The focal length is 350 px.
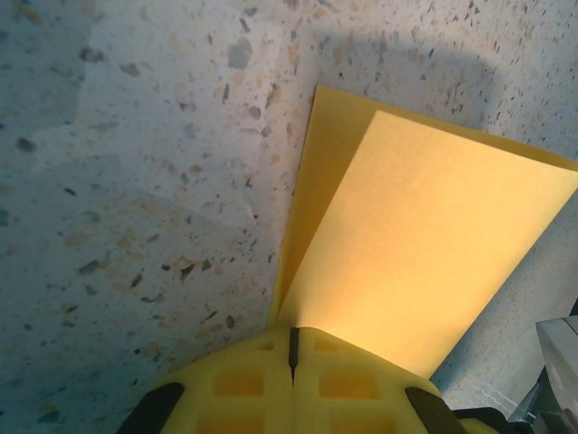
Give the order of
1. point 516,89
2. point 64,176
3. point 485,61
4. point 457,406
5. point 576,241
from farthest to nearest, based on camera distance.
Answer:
point 576,241
point 457,406
point 516,89
point 485,61
point 64,176

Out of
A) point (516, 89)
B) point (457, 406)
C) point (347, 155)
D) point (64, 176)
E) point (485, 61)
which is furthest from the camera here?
point (457, 406)

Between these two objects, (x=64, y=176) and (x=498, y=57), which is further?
(x=498, y=57)

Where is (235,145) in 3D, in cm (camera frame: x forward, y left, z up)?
(6.4, 1.0, 1.3)

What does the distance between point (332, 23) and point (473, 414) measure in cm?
19.0

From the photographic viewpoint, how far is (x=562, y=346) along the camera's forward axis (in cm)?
12.6

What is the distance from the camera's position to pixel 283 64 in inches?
2.53

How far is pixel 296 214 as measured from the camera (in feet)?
0.26

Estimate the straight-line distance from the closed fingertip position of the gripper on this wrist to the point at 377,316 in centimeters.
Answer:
2.8

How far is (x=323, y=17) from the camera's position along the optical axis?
0.218 feet

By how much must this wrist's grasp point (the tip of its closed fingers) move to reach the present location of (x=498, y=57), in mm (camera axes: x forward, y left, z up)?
(22, -68, 87)

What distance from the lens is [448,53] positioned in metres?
0.10

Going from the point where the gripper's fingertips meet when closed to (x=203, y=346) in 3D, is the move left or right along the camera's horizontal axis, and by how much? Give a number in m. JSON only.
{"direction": "left", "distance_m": 0.020}

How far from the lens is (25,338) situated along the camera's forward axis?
0.05 meters

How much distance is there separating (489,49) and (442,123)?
0.126 feet

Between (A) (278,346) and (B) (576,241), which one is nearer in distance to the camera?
(A) (278,346)

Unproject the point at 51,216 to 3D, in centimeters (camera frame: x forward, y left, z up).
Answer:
(4.9, 3.3, 0.0)

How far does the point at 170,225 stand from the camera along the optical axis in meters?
0.06

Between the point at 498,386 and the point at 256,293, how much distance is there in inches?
14.86

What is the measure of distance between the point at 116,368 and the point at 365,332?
6.9cm

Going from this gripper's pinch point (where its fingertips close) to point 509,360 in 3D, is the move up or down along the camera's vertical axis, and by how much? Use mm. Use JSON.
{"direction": "down", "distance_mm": 106}

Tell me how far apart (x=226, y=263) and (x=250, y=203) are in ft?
0.04

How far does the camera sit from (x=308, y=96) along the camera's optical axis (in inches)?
2.78

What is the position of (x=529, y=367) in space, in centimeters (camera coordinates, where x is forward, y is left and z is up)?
(45.8, -31.7, -19.9)

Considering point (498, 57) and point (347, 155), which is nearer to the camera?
point (347, 155)

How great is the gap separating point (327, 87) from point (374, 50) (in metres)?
0.02

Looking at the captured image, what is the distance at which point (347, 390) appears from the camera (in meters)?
0.07
